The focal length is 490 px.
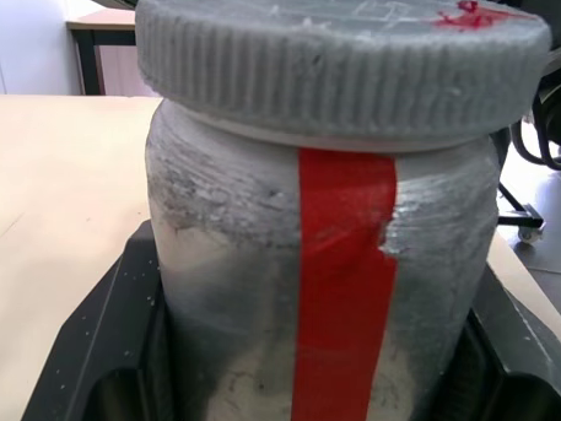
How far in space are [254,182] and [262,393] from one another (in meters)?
0.03

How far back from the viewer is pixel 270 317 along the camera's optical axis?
57mm

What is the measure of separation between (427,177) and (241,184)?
21 mm

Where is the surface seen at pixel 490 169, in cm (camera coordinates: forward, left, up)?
(6.1, -2.6, 0.5)

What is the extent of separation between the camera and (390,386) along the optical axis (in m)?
0.06

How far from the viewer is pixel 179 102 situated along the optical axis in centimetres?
5.4

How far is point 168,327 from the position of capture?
67 millimetres

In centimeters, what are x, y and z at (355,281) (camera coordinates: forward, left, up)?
(5.6, -0.8, -0.8)

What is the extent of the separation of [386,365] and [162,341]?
0.095 ft

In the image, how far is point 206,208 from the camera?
0.06 metres

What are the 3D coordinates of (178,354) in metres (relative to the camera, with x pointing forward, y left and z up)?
(0.067, 0.014, -0.020)

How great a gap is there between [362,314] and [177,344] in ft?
0.09

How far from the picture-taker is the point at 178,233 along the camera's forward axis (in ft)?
0.19

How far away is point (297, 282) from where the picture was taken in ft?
0.18

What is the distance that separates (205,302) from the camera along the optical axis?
5.9 centimetres

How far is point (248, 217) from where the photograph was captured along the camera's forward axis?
5.4 centimetres
